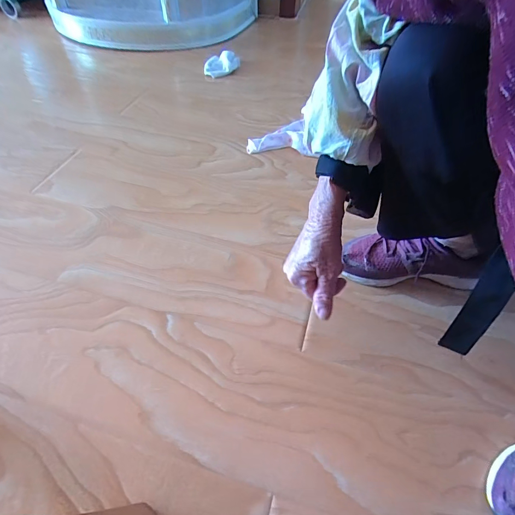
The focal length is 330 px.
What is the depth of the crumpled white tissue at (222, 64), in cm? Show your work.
Edges: (204, 74), (238, 56)
True span ≈ 12.4 cm
Span in the image = sqrt((238 - 204)^2 + (74 - 56)^2) = 38 px
Depth = focal length * true span / span in the image = 330 * 12.4 / 38 = 107.7 cm
